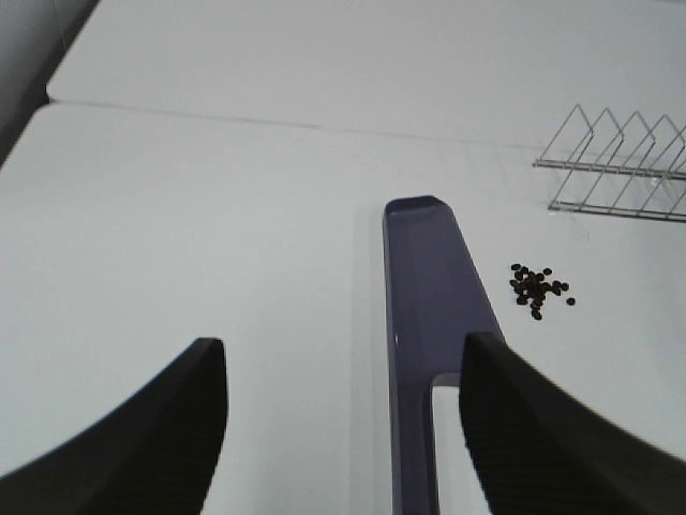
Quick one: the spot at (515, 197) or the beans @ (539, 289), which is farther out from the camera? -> spot at (515, 197)
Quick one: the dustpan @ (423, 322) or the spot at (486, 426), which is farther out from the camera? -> dustpan @ (423, 322)
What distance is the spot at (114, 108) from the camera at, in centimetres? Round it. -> 61
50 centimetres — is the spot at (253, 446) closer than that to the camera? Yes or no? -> Yes.
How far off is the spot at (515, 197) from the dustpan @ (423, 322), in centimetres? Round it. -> 22
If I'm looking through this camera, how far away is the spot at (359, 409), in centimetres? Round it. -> 42
